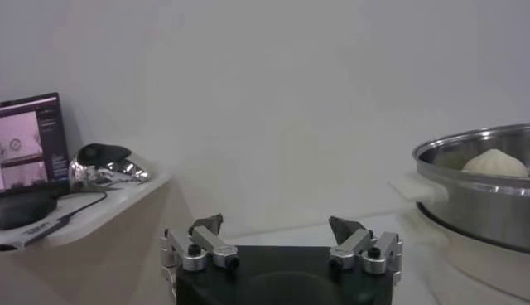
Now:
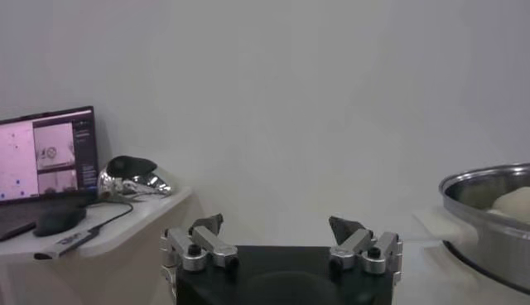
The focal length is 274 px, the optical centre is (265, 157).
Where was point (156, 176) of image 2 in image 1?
[132, 163]
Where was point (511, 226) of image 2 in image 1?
[478, 181]
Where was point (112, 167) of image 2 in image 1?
[83, 155]
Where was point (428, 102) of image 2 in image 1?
[402, 74]
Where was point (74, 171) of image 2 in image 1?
[42, 163]
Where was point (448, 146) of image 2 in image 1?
[422, 117]
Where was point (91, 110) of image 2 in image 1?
[56, 97]
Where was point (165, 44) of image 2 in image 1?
[131, 23]
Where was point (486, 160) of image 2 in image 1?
[458, 129]
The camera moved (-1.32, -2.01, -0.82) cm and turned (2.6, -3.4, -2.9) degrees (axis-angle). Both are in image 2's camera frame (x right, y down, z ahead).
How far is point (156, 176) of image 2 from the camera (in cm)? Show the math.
Same point in image 1: (132, 163)
Lens distortion: small
Corrected for the turn = (132, 163) rotated by (-2.6, 3.4, 2.9) degrees = (151, 169)
Parallax in y = 169 - 176 = -7 px, too small to triangulate
Depth by eye ~ 69.8 cm
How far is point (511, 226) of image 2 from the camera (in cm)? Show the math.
Same point in image 1: (478, 181)
Lens distortion: small
Corrected for the turn = (478, 181) rotated by (-2.6, 3.4, 2.9) degrees = (505, 207)
Parallax in y = 207 - 226 = -19 px
Pixels from centre = 207 - 157 = 50 px
Depth = (focal length * move down - pixels from centre * move ahead) / parallax = (274 * (-2.01) - 50 * (-0.82)) / (-19) = (-550.74 - (-41)) / (-19) = -509.74 / (-19) = 26.8 cm
